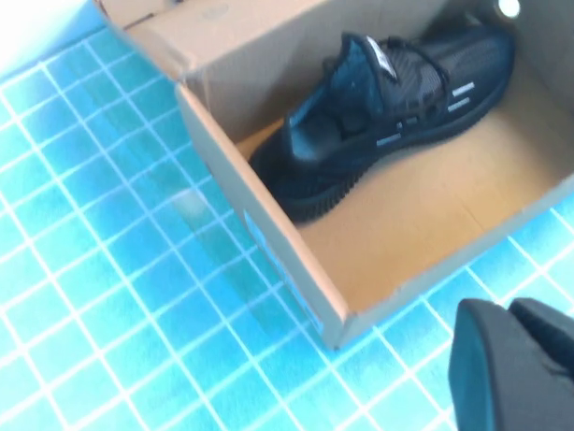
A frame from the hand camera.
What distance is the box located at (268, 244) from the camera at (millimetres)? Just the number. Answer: 442
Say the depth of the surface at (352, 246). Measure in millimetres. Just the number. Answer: 487
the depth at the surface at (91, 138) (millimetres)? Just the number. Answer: 544
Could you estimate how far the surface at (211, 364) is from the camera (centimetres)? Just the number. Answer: 45.9
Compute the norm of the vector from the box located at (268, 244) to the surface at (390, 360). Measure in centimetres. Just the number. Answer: 13.6
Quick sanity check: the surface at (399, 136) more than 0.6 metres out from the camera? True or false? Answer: false
